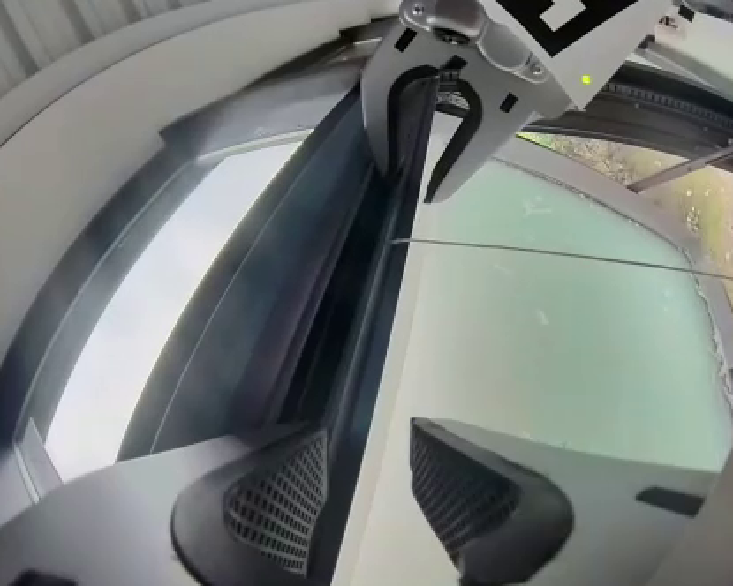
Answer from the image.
the point at 504,154 depth estimate: 44.0 cm
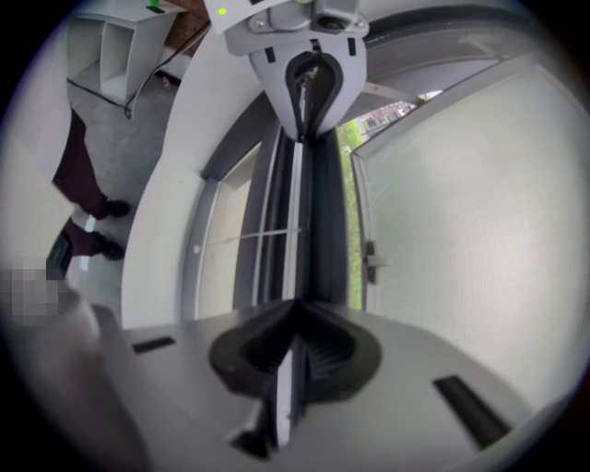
the point at 365,219 depth estimate: 38.6 cm
